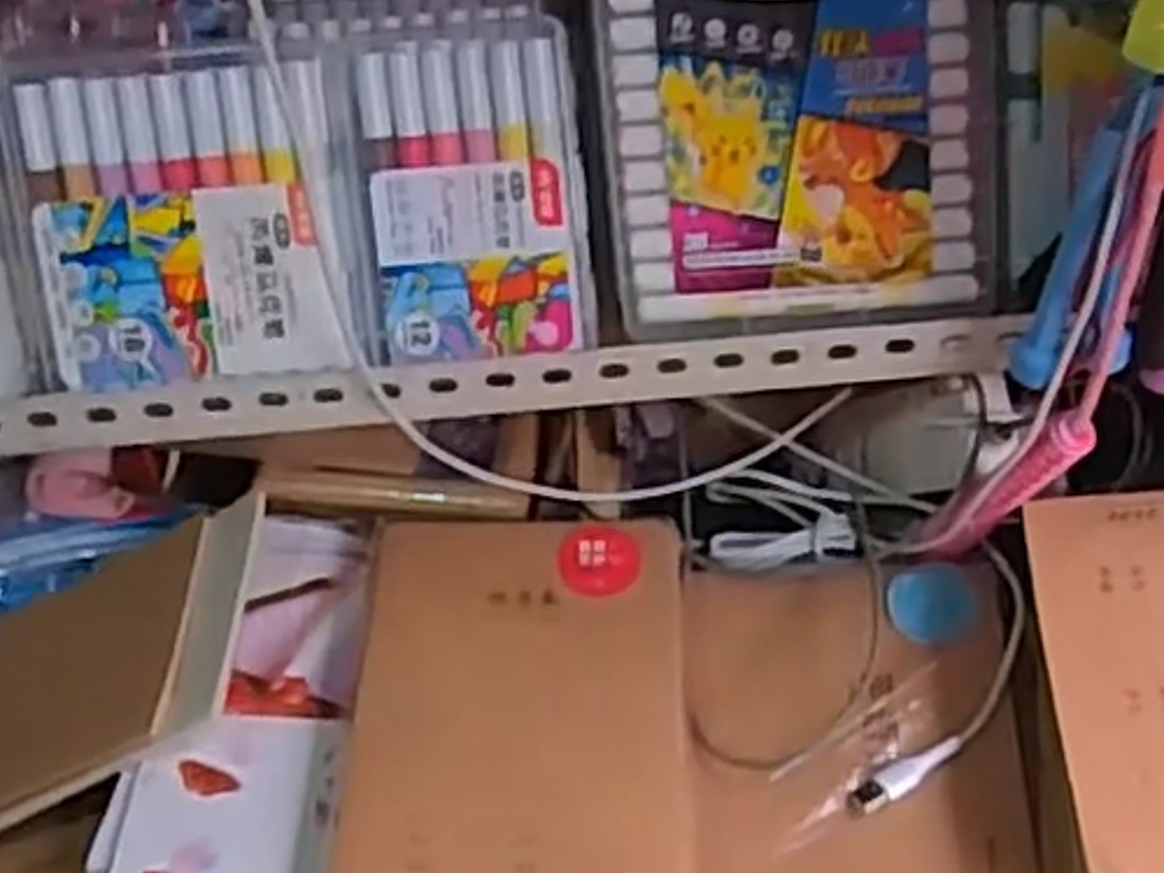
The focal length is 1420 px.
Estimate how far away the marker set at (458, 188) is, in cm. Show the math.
Opposite edges: (458, 26), (494, 359)
True span ~ 14.6 cm
Apparent span = sqrt((494 - 458)**2 + (359 - 26)**2) = 335 px
Depth = focal length * true span / apparent span = 1420 * 14.6 / 335 = 61.9 cm
